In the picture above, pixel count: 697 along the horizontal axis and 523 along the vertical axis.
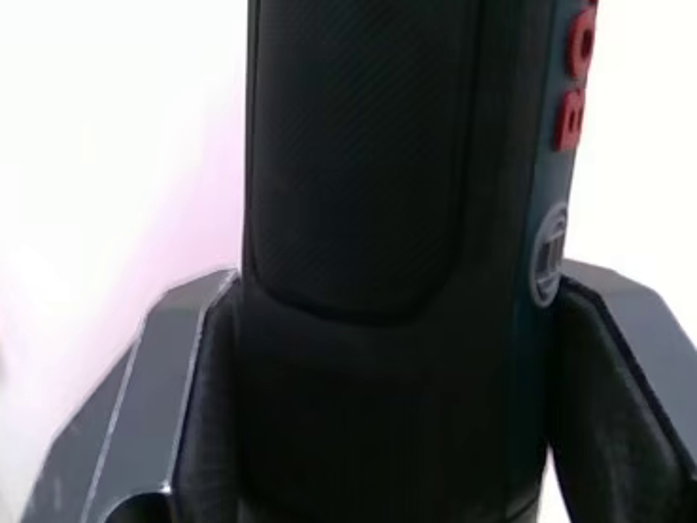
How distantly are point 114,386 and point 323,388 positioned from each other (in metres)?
0.021

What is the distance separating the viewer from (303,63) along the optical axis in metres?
0.068

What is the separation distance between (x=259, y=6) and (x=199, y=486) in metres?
0.045

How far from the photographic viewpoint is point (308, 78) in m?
0.068

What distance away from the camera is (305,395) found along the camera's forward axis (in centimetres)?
7.6

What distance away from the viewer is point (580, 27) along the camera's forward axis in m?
0.067

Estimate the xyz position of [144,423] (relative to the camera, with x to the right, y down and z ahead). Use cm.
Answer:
(-1.8, 1.4, 6.4)

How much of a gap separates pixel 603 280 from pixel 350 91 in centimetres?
3.5

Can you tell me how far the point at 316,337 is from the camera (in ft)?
0.243

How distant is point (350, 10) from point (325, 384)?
0.036 metres

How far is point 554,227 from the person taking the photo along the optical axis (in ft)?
0.244

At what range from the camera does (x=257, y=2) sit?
71mm

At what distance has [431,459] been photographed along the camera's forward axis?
0.249ft

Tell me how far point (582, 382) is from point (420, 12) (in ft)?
0.132

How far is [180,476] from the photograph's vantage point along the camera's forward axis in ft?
0.200

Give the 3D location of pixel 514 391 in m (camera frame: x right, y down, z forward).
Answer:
(0.017, 0.013, 0.076)

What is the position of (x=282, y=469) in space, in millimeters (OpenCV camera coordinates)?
(-7, 23, 80)

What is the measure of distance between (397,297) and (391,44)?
0.076ft
